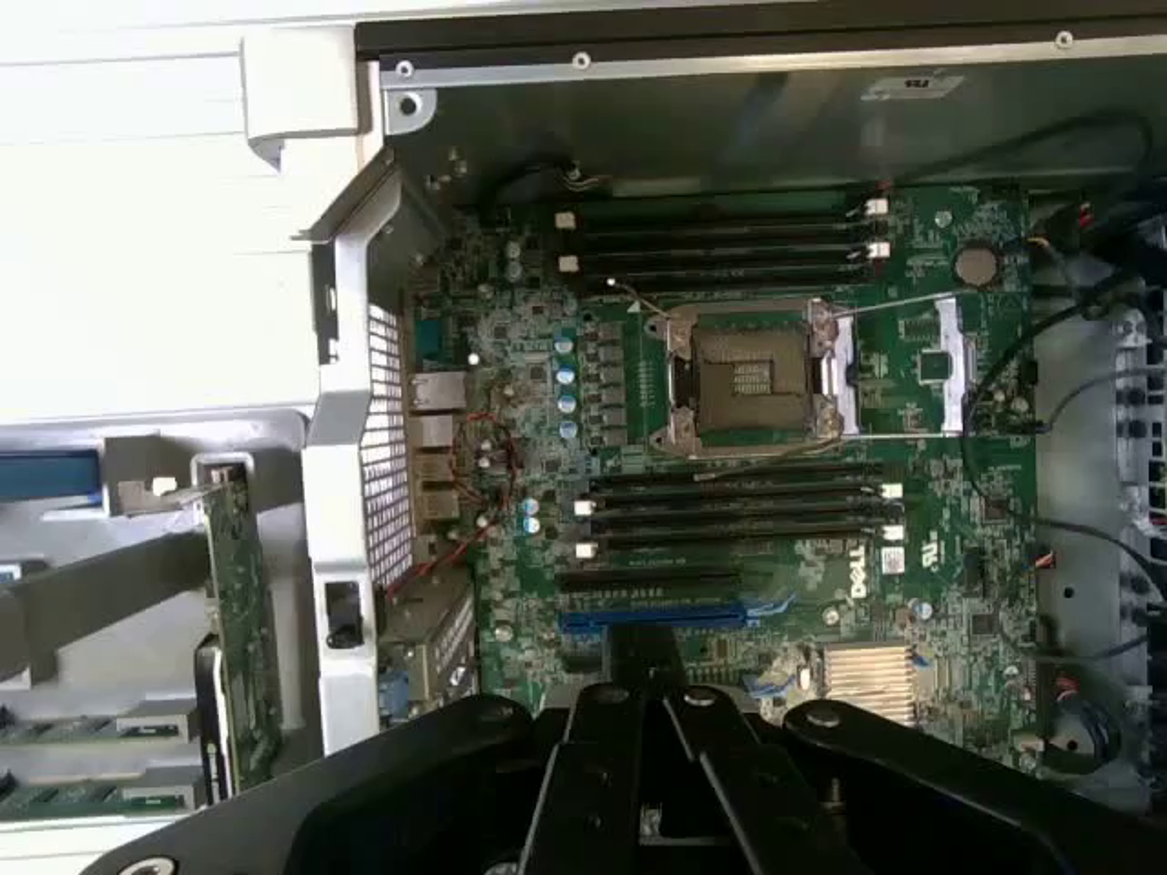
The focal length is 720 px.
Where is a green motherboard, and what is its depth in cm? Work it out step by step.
Position in the image: (653, 460)
Opposite edges: (424, 494), (1034, 476)
Size in pixels = √((1034 − 424)² + (494 − 476)²) = 610 px
Physical size ≈ 30.8 cm
Distance = focal length × physical size ÷ size in pixels = 720 × 30.8 ÷ 610 = 36.4 cm
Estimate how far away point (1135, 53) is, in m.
0.207
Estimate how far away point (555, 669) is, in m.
0.368
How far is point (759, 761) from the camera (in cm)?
8.9
